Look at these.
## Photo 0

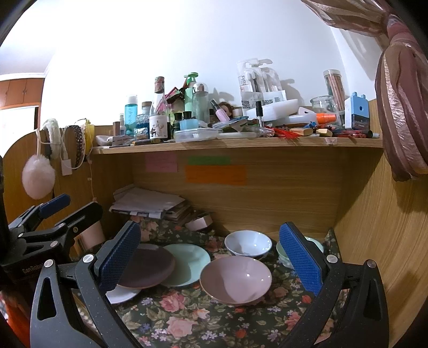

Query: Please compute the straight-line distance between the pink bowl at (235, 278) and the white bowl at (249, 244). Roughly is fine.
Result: ~0.17 m
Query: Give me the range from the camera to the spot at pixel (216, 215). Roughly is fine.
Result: ~0.57 m
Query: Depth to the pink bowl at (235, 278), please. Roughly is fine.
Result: ~0.35 m
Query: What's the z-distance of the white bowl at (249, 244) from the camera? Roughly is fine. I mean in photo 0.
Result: ~0.51 m
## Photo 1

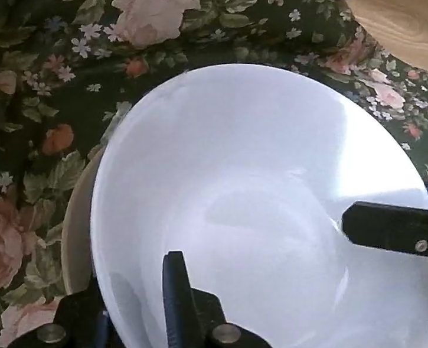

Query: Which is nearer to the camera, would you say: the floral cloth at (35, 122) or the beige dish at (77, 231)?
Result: The beige dish
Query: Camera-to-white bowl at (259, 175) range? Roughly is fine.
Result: ~0.17 m
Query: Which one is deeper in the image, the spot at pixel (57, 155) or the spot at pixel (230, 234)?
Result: The spot at pixel (57, 155)
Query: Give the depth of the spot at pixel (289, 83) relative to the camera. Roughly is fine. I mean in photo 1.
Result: ~0.16 m
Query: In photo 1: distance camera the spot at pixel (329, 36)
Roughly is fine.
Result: ~0.31 m
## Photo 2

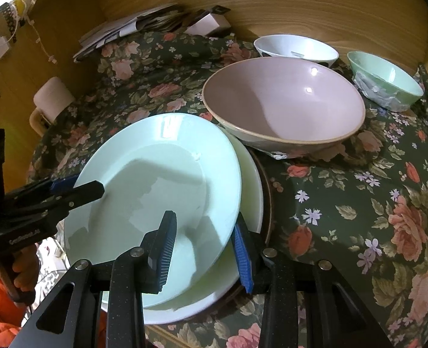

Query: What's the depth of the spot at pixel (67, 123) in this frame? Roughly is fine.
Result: ~0.30 m
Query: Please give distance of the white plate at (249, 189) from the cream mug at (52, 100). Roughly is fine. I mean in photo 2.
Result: ~0.42 m
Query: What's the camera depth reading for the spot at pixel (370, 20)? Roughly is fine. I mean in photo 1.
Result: ~0.41 m
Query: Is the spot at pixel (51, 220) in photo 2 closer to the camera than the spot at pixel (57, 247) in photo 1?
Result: Yes
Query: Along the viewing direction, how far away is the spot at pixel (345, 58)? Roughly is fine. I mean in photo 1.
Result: ~0.37 m
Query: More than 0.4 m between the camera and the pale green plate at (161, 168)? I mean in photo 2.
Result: No
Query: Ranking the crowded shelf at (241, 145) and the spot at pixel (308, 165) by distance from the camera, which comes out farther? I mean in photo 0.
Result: The spot at pixel (308, 165)
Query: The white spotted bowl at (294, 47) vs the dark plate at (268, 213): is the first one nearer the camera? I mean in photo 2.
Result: No
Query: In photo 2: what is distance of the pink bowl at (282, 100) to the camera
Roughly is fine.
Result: ~0.20 m
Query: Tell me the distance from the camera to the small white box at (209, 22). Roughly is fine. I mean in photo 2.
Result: ~0.26 m
